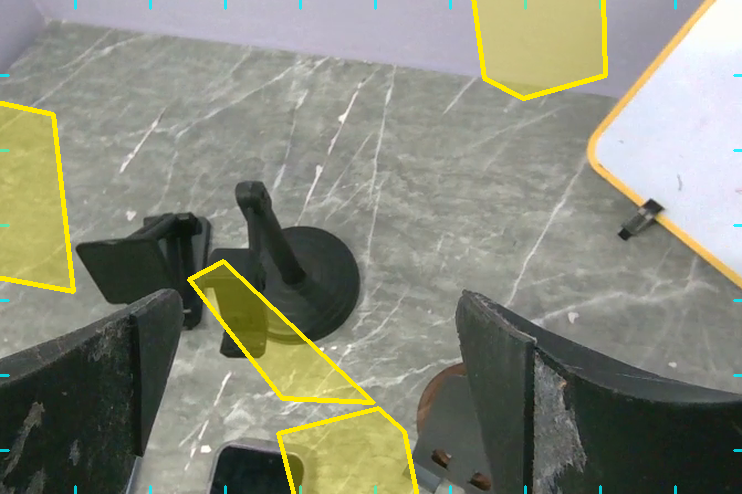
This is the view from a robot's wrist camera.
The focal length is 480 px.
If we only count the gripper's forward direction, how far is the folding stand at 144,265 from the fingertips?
Approx. 6.0in.
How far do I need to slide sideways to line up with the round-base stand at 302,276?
Left by 1.0in.
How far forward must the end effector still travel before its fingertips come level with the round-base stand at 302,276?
Approx. 6.7in.
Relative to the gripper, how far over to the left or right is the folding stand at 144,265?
Left by 5.8in.
